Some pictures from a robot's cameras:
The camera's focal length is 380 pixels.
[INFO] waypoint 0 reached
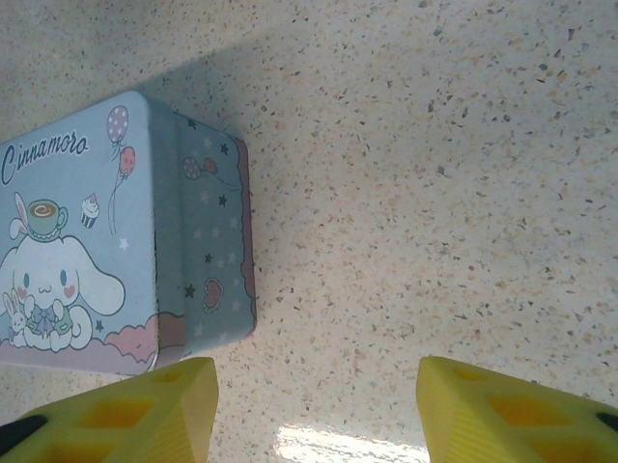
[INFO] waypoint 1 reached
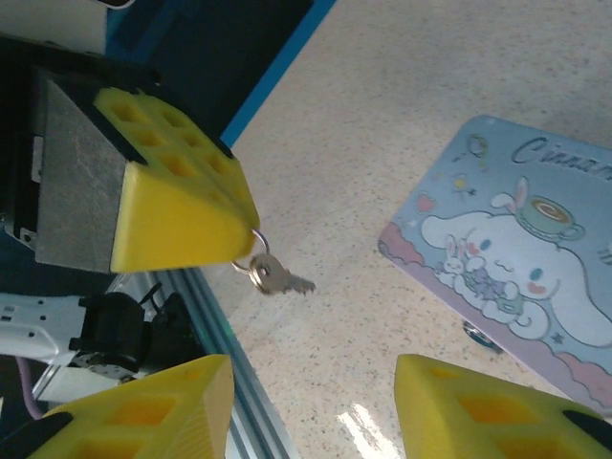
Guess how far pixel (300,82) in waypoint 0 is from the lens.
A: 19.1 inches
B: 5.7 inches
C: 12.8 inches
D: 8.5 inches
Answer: D
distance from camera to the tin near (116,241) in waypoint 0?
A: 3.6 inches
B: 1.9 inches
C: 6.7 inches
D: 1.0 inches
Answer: C
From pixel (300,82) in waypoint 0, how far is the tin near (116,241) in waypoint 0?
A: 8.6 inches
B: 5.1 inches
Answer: B
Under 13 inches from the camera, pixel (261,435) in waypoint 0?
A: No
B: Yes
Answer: B
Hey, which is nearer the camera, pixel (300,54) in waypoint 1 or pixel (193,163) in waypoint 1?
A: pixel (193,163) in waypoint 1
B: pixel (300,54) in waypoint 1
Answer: A
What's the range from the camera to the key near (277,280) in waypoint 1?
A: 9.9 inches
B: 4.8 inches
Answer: B
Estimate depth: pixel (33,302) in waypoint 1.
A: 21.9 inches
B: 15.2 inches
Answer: B
